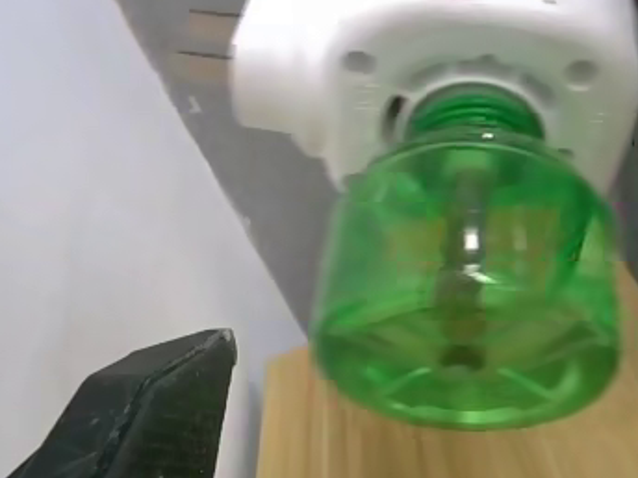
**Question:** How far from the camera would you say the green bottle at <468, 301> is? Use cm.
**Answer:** Approximately 9.4 centimetres.

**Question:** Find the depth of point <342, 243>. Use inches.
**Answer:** That's 4.3 inches.

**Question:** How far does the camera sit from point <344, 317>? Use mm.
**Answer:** Somewhere near 101 millimetres.

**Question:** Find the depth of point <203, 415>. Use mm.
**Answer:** Roughly 89 millimetres from the viewpoint.

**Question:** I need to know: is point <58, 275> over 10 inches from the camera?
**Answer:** yep

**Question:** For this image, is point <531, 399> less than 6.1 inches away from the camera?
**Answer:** yep

